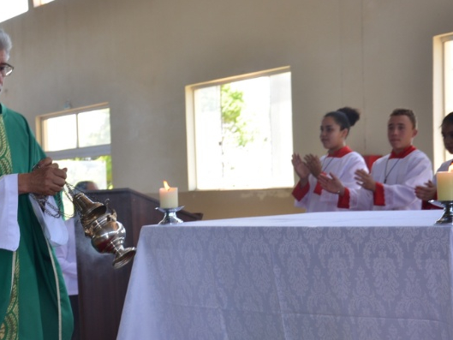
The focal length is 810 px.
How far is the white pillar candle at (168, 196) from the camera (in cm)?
281.1
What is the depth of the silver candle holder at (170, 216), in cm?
282.6
